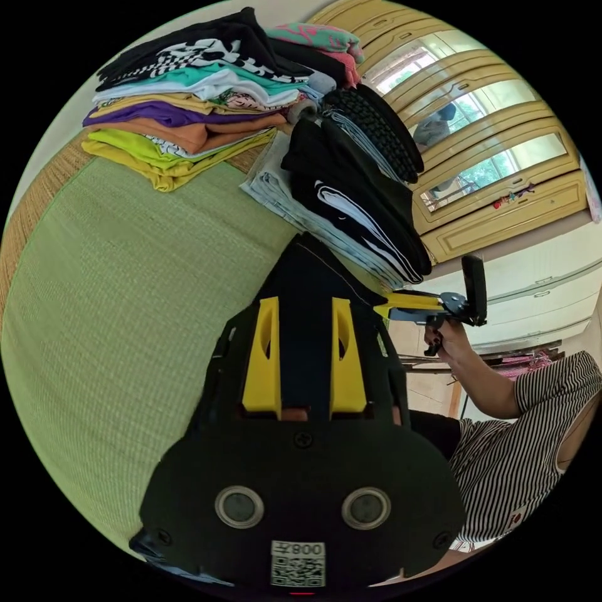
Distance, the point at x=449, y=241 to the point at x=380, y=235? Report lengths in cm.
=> Roughly 158.0 centimeters in a straight line.
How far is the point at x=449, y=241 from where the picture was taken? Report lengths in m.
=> 1.261 meters.
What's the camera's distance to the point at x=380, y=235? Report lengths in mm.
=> About 357 millimeters from the camera.
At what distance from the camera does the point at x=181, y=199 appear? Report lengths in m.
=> Roughly 0.262 meters from the viewpoint.
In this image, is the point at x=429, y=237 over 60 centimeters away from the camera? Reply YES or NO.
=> YES
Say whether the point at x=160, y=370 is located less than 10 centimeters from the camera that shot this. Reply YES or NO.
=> NO
